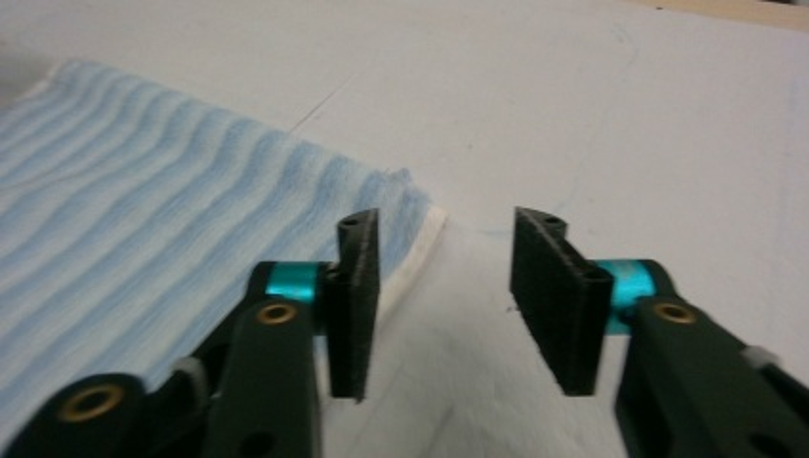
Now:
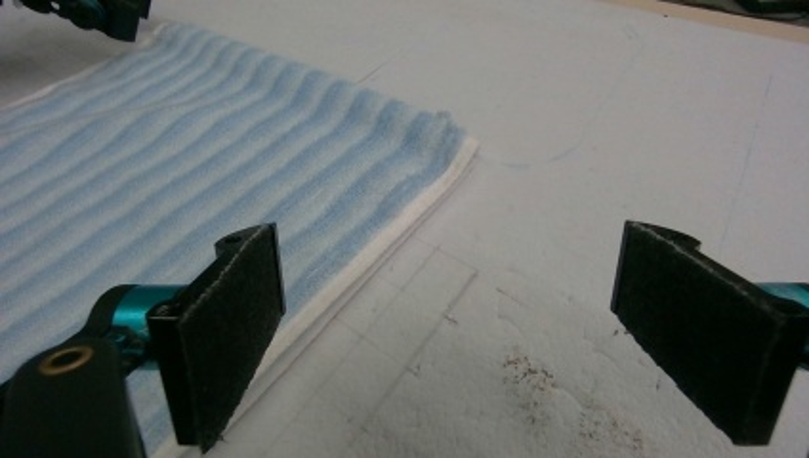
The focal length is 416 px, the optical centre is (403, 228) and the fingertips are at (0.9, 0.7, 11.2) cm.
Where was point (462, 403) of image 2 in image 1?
out of view
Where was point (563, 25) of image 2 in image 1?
[541, 31]
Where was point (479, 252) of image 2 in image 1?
[454, 373]
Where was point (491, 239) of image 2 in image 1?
[469, 355]
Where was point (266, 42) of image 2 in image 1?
[185, 78]
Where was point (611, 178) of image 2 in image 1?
[616, 246]
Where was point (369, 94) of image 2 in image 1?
[306, 150]
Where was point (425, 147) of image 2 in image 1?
[378, 222]
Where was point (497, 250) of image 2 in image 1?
[478, 372]
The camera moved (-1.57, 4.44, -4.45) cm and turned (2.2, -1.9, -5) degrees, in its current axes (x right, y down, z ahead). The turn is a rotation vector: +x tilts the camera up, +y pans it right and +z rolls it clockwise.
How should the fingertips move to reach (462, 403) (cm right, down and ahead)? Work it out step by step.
Match in image 1: out of view, so can't triangulate
Depth by eye ≈ 13.4 cm
Right of the camera = (x - centre x) · depth / focal length = (462 - 403) · 13.4 / 416 = 1.9 cm
Down from the camera = (y - centre y) · depth / focal length = (403 - 228) · 13.4 / 416 = 5.6 cm
From the fingertips = (right, down, depth) - fingertips = (1.9, 5.6, 13.4) - (0.9, 0.7, 11.2) = (1.0, 4.9, 2.2) cm
Between the fingers? no
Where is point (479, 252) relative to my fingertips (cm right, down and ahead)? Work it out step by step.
Match in image 1: (454, 373)
Lens distortion: small
Corrected for the turn = (454, 373) rotated by (-2.2, 1.9, 5) degrees = (455, 396)
Parallax in y = 396 - 252 = 144 px
Pixels from centre = 396 - 228 = 168 px
Depth = (focal length · move down - pixels from centre · move ahead) / parallax = (416 · 4.44 - 168 · (-4.45)) / 144 = (1847.04 - (-747.6)) / 144 = 2594.64 / 144 = 18.0 cm
Right of the camera = (x - centre x) · depth / focal length = (479 - 403) · 18.0 / 416 = 3.3 cm
Down from the camera = (y - centre y) · depth / focal length = (252 - 228) · 18.0 / 416 = 1.0 cm
From the fingertips = (right, down, depth) - fingertips = (3.3, 1.0, 18.0) - (0.9, 0.7, 11.2) = (2.4, 0.3, 6.8) cm
Between the fingers? no
